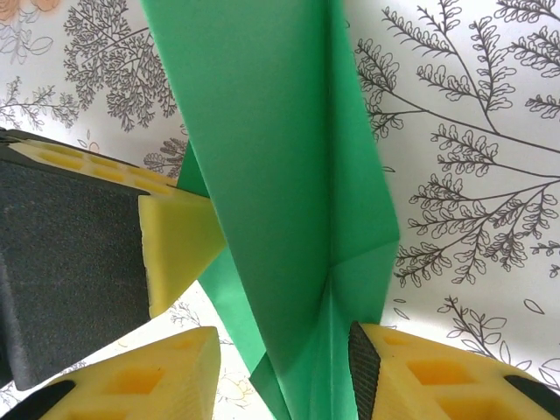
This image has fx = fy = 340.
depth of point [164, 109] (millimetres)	151
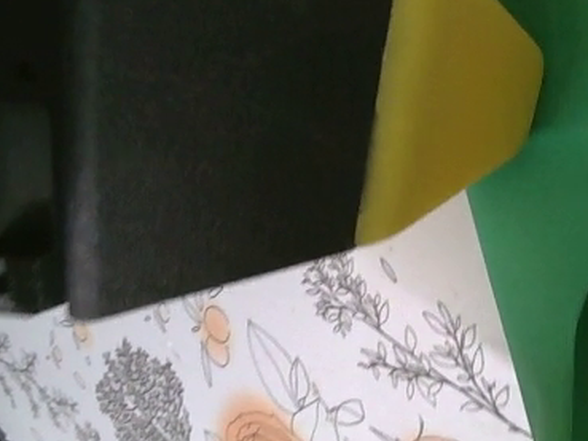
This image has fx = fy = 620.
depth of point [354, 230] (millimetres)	73
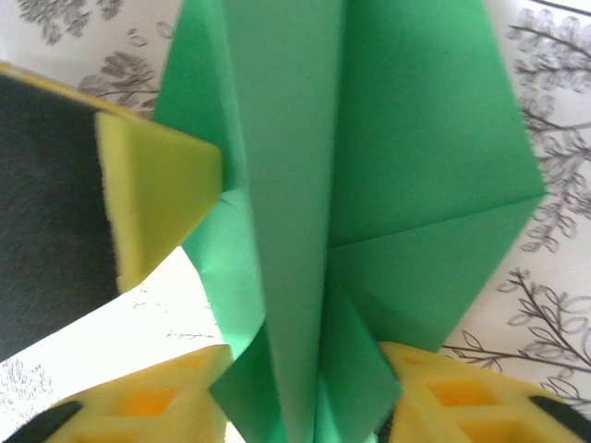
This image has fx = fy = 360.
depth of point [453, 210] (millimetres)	81
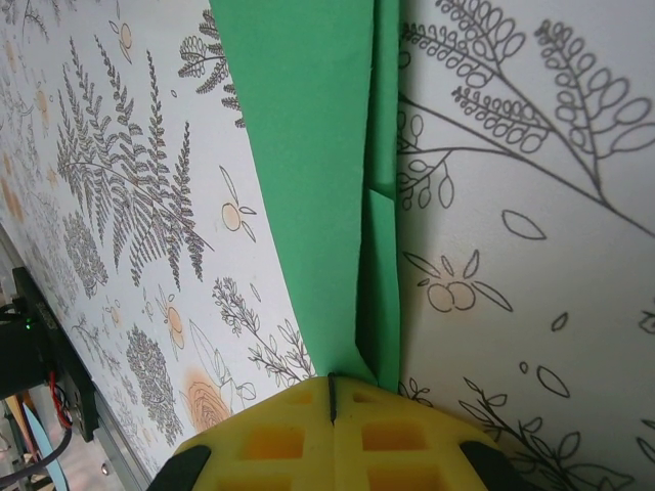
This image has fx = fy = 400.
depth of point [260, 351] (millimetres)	115
